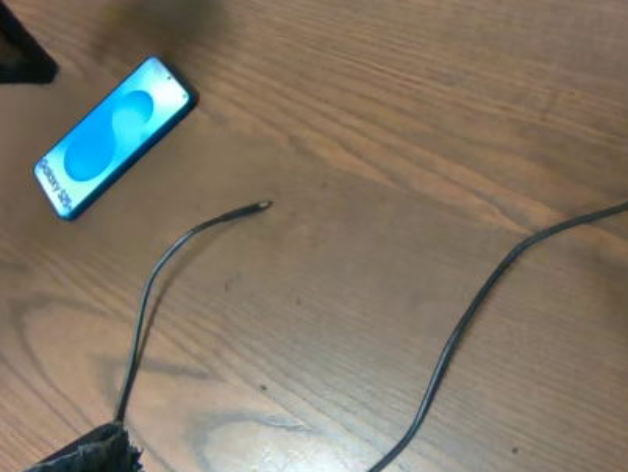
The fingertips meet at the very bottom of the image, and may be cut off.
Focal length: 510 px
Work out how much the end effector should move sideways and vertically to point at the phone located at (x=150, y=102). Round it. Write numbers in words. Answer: Nineteen centimetres to the left, two centimetres up.
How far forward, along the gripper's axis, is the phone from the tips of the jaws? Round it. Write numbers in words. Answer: Thirty-nine centimetres.
